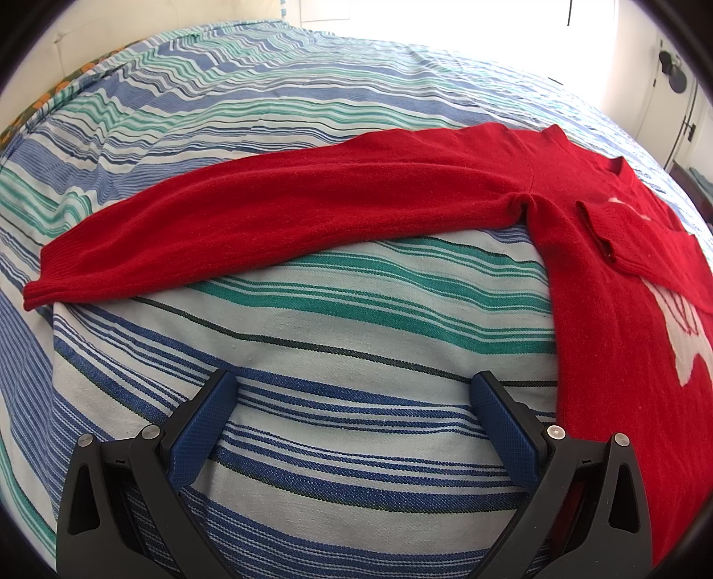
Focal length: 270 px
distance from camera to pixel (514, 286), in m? Around 0.104 meters.
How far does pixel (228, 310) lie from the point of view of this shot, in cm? Roughly 9.5 centimeters from the viewpoint.
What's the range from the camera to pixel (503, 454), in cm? I'd estimate 6.4 centimeters.
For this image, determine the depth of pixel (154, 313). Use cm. Estimated at 9.3 centimeters.
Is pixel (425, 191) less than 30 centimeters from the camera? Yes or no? Yes.
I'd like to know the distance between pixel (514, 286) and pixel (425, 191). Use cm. Just about 6.9 centimeters.
